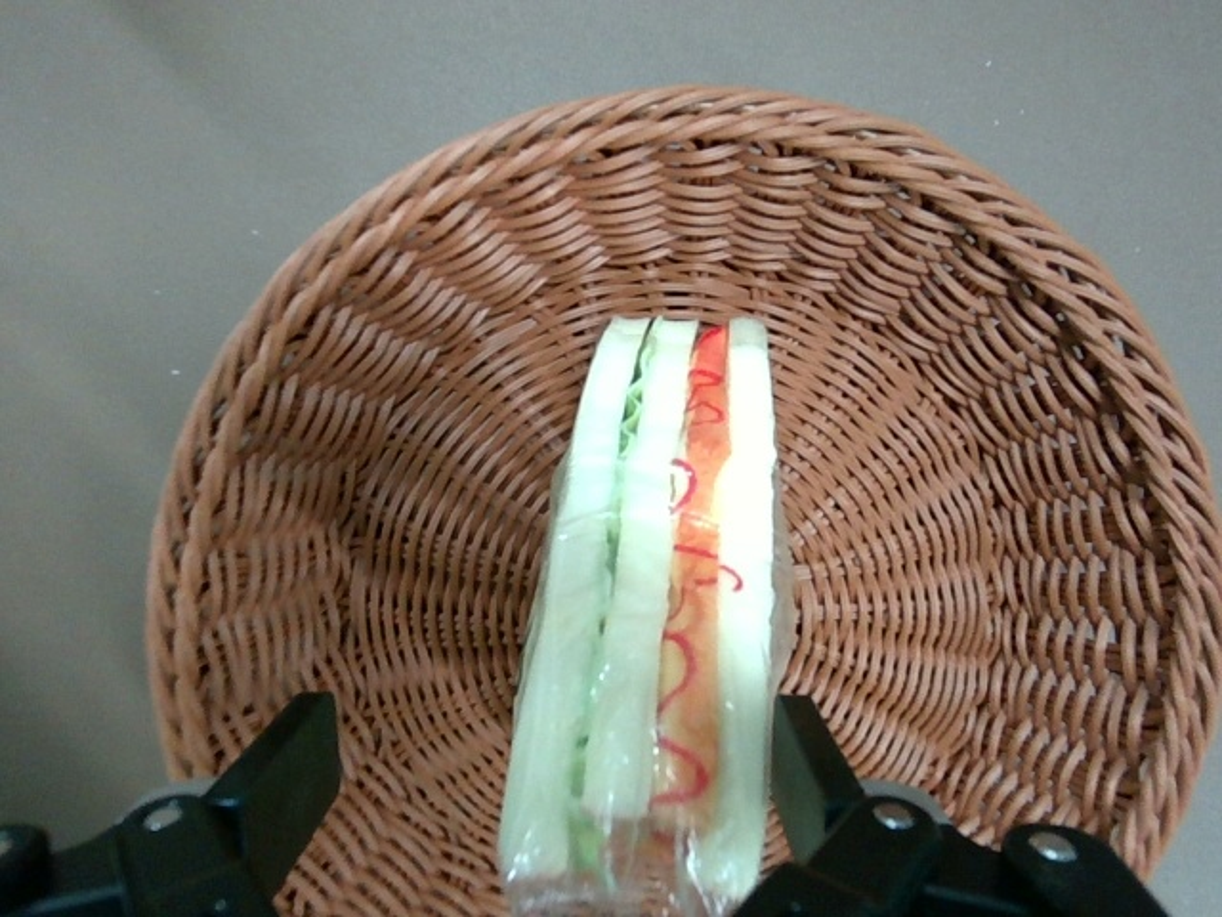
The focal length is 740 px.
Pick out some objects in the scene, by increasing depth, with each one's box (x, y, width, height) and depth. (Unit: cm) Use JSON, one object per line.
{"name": "wrapped sandwich", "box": [500, 319, 289, 596], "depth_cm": 13.3}
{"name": "brown wicker basket", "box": [147, 88, 1075, 827], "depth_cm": 24.1}

